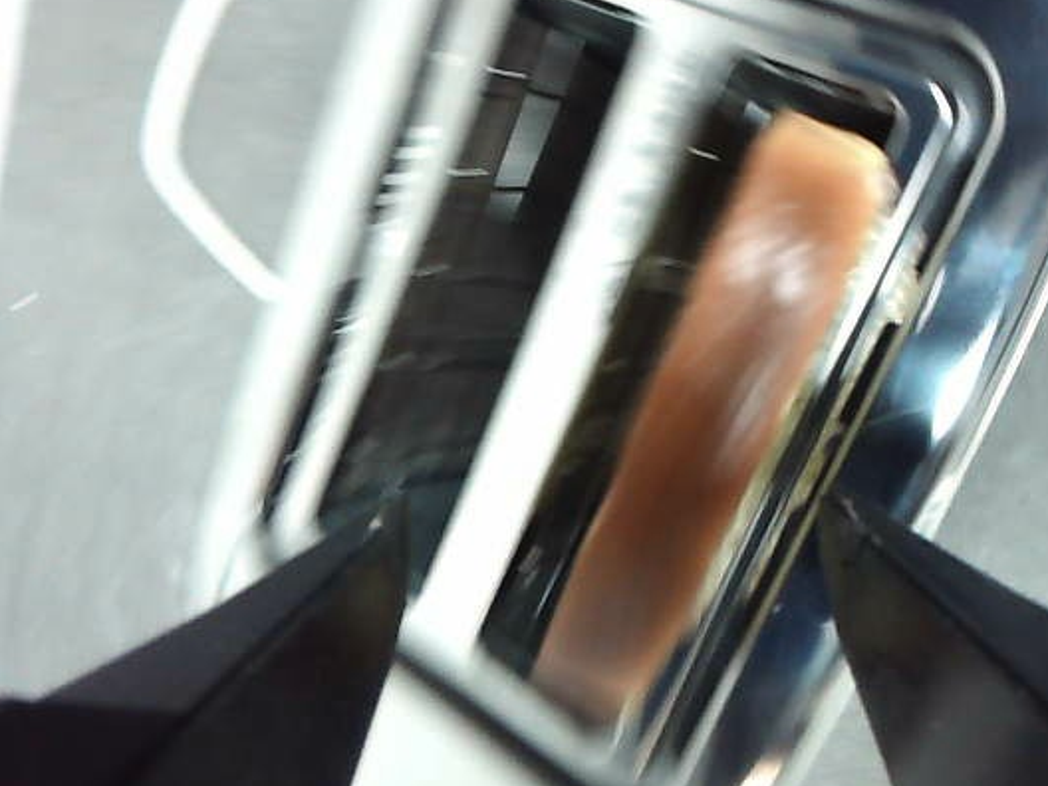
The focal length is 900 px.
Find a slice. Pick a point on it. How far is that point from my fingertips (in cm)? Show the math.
Where the fingertips would meet: at (616, 518), depth: about 13.3 cm
Slice: at (731, 395), depth: about 13.7 cm
Forward = object depth - fingertip depth = 13.7 - 13.3 = 0.4 cm
Right of the fingertips: about 1.8 cm
Down from the fingertips: about -1.8 cm
Straight-line distance = sqrt(forward^2 + right^2 + down^2) = sqrt(0.4^2 + 1.8^2 + (-1.8)^2) = 2.6 cm
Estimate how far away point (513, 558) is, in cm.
20.1
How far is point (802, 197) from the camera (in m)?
0.133
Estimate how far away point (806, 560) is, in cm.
17.0
